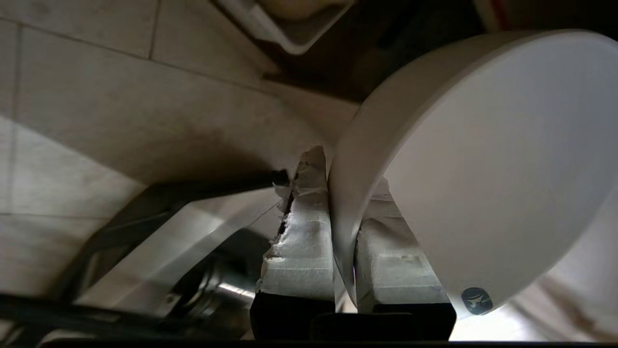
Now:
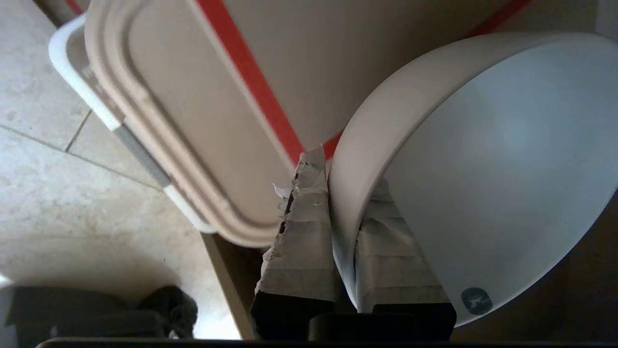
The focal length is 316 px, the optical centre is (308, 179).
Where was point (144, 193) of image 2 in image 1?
[222, 89]
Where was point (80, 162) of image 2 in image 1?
[165, 68]
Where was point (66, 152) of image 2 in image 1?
[150, 59]
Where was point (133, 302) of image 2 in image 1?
hidden
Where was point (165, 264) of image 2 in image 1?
[257, 156]
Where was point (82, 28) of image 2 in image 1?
out of view
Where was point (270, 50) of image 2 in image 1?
out of view
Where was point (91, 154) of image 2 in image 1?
[169, 58]
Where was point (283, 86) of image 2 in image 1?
out of view
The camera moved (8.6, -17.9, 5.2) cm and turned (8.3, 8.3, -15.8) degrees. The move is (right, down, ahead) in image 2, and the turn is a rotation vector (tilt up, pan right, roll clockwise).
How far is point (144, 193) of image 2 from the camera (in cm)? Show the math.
Same point in image 1: (222, 89)
Lens distortion: small
Corrected for the turn = (222, 89) rotated by (-8.3, -8.3, 15.8) degrees = (198, 107)
Parallax in y = 107 - 193 = -86 px
Pixels from centre = 107 - 179 = -72 px
Depth = (focal length × move down - pixels from centre × move ahead) / parallax = (316 × (-17.9) - (-72) × 5.2) / (-86) = (-5656.4 - (-374.4)) / (-86) = -5282 / (-86) = 61.4 cm
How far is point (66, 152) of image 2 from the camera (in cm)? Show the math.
Same point in image 1: (150, 59)
Lens distortion: small
Corrected for the turn = (150, 59) rotated by (-8.3, -8.3, 15.8) degrees = (134, 57)
Parallax in y = 57 - 152 = -95 px
Pixels from centre = 57 - 179 = -122 px
Depth = (focal length × move down - pixels from centre × move ahead) / parallax = (316 × (-17.9) - (-122) × 5.2) / (-95) = (-5656.4 - (-634.4)) / (-95) = -5022 / (-95) = 52.9 cm
